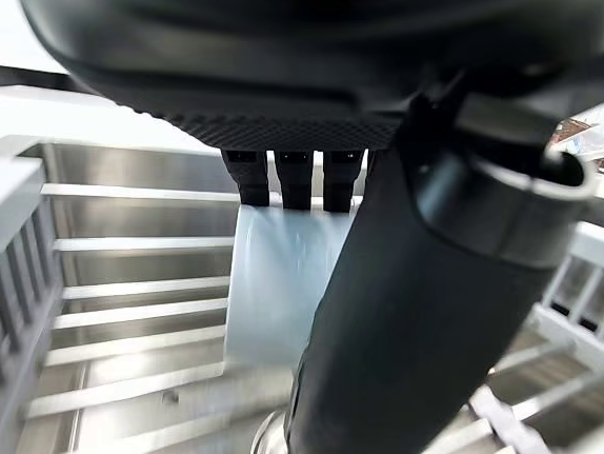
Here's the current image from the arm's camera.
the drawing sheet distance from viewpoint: not found
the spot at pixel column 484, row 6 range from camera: 1.4 inches
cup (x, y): column 273, row 289
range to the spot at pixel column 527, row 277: 1.7 inches
